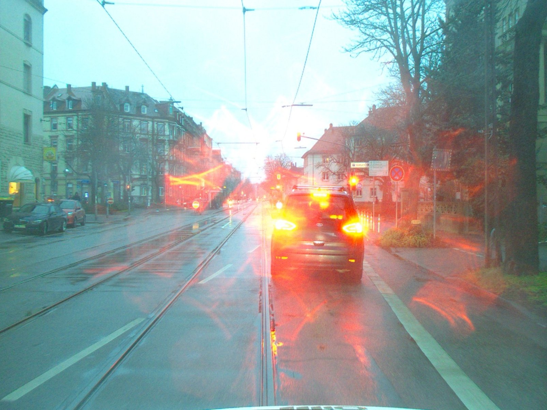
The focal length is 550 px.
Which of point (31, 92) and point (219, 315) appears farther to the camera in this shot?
point (31, 92)

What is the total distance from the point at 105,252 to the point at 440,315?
11126 mm

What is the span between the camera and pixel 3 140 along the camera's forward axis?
3706cm

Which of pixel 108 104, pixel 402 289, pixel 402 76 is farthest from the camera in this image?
pixel 108 104

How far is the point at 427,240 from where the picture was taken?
18.9m

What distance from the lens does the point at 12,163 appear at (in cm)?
3825

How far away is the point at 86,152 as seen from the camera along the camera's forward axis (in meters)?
62.7

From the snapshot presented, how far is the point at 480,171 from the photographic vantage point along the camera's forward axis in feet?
69.0

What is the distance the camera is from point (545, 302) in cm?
842

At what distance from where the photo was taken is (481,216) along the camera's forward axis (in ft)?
70.5

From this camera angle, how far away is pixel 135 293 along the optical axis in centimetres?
925

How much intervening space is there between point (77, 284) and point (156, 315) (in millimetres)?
3456

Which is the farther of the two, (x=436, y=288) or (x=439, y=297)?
(x=436, y=288)

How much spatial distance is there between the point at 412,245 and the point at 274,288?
33.5ft

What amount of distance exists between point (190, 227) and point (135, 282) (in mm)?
42127

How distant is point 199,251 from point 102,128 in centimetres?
1962

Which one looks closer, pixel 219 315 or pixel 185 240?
pixel 219 315

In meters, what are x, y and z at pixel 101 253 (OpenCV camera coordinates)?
(-4.99, 1.32, 16.18)

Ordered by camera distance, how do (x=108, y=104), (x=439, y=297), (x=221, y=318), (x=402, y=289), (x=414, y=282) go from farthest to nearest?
(x=108, y=104) → (x=414, y=282) → (x=402, y=289) → (x=439, y=297) → (x=221, y=318)

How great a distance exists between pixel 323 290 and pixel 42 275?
5947mm

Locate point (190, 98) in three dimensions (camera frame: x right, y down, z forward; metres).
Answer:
(-7.75, -9.46, 51.64)

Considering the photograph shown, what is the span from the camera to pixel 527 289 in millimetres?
9196

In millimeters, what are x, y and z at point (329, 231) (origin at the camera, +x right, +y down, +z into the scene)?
(1053, 473, 10342)
